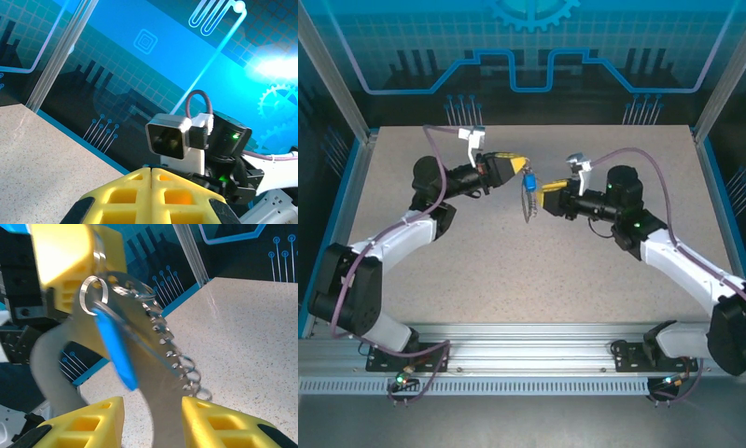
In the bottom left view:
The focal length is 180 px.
depth of the spot at (15, 373)
No need to be exact. Reply in plain English. Answer: The spot at (15, 373) lies at roughly 65 cm from the camera.
What's the distance from my viewpoint to the spot at (278, 234)? No need to be exact. Reply in plain English. Answer: Relative to the camera, the spot at (278, 234) sits at a depth of 46 cm.
What depth would a depth sensor at the camera report for the spot at (10, 283)? No need to be exact. Reply in plain English. Answer: From the viewpoint of this photo, the spot at (10, 283) is 13 cm away.
Let me know whether the spot at (63, 268) is farther from the camera than 4.1 cm. Answer yes or no. Answer: Yes.
Kindly provide the distance between the spot at (63, 268) and the spot at (78, 410). No need to be exact. Reply in plain English. Answer: distance from the spot at (63, 268) to the spot at (78, 410) is roughly 7 cm
What distance separates the spot at (10, 283) from the spot at (15, 373)? No need to be exact. Reply in plain English. Answer: Between the spot at (10, 283) and the spot at (15, 373), the distance is 67 cm.
